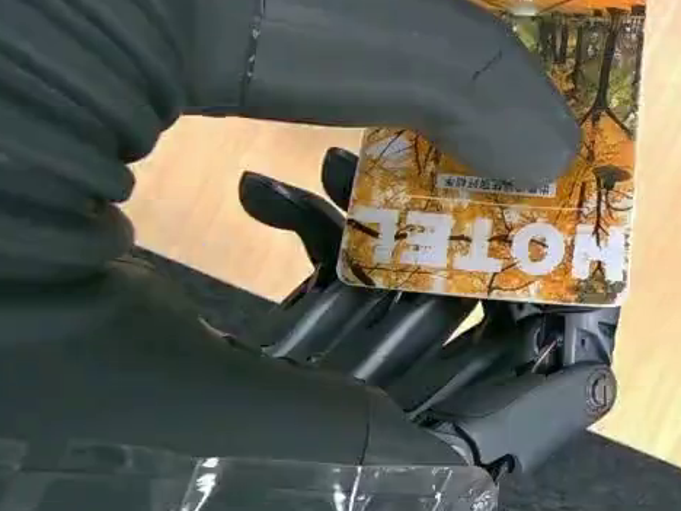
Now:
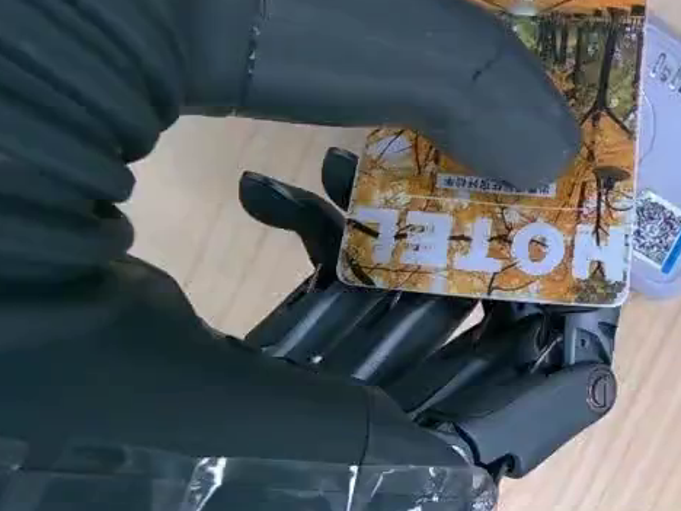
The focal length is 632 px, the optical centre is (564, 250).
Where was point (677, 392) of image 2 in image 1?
hidden
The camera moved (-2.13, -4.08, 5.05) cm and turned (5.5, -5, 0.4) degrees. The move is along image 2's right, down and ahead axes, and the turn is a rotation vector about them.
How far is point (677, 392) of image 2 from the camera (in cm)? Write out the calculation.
Same point in image 1: hidden, so can't triangulate
Depth by eye ≈ 27.0 cm
